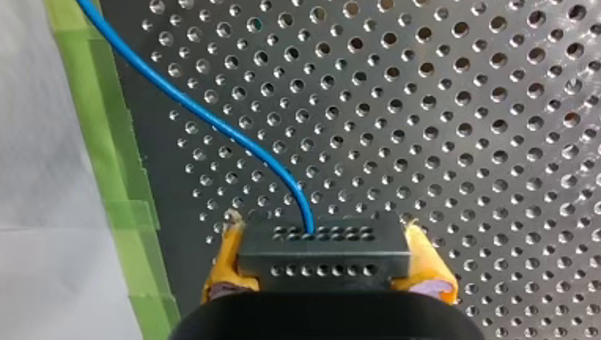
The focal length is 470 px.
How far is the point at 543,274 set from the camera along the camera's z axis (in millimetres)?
321

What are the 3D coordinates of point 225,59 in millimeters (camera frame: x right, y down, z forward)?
(-48, -71, 306)

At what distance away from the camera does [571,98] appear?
0.891ft

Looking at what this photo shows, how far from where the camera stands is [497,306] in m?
0.338

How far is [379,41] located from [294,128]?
0.078m

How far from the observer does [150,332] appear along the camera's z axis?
0.425 metres

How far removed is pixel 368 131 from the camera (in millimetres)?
305

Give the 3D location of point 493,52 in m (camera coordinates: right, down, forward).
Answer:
(0.111, -0.067, 0.271)

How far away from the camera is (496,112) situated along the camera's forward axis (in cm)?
28.4

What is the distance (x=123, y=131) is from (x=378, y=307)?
0.993ft

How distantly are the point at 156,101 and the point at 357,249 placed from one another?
25.3 centimetres

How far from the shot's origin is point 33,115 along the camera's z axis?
14.21 inches

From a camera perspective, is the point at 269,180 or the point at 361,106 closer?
the point at 361,106

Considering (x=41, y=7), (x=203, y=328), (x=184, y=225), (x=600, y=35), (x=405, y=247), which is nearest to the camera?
(x=203, y=328)

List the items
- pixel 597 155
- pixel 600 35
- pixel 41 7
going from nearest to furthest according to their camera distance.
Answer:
pixel 600 35
pixel 597 155
pixel 41 7

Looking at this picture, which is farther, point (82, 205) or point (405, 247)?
point (82, 205)

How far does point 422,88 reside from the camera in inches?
11.32

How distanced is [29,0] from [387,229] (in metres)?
0.312

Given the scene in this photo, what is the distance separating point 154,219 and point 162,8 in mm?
158

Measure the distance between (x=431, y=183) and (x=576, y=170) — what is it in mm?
86

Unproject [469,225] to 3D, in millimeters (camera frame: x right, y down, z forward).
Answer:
(114, 38, 317)

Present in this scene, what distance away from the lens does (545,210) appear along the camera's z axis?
0.302m

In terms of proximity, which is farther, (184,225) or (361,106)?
(184,225)
